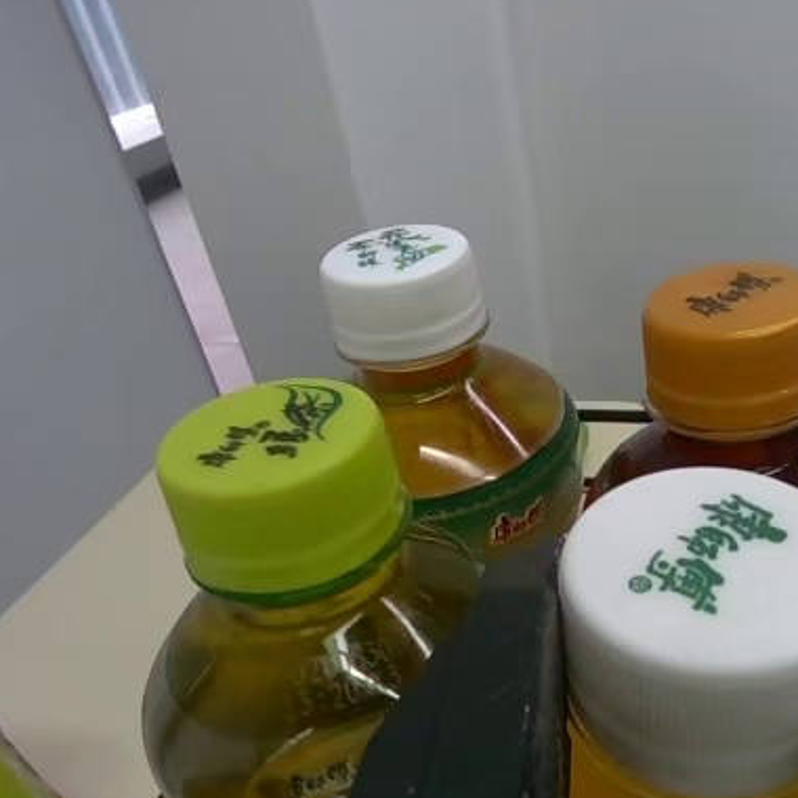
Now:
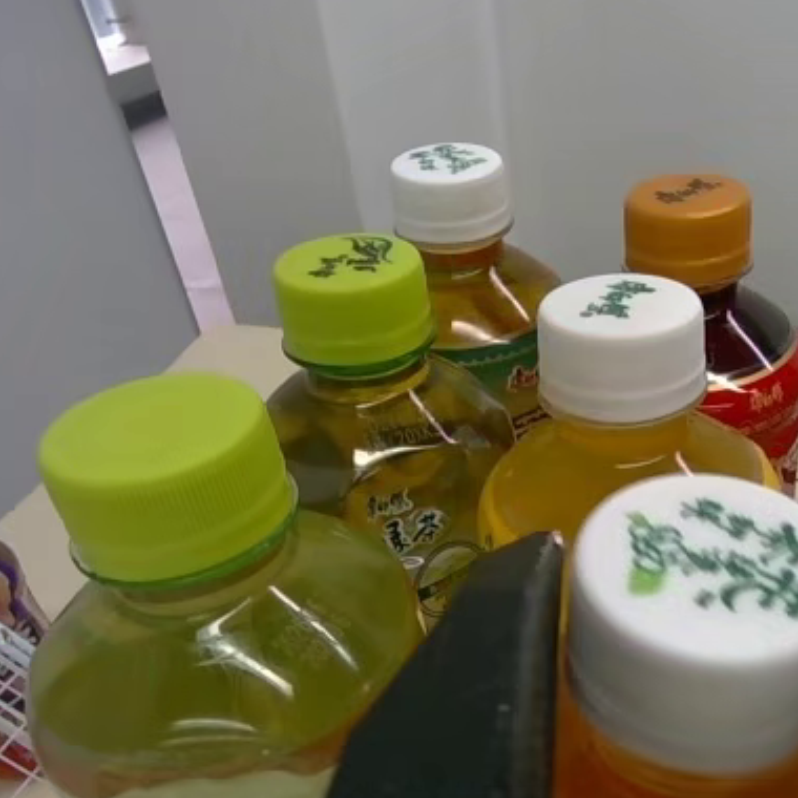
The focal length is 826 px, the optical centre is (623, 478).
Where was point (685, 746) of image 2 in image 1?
moved
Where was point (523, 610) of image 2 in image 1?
on the gripper
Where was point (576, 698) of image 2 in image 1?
on the gripper
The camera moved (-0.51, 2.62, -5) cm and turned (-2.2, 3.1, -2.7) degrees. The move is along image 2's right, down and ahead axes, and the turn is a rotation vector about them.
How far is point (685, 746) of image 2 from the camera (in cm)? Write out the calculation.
Same point in image 1: it moved, so can't triangulate
Estimated depth: about 8.0 cm
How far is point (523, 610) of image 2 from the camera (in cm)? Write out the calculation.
Same point in image 1: it moves with the camera, so can't triangulate
Estimated depth: about 7.5 cm
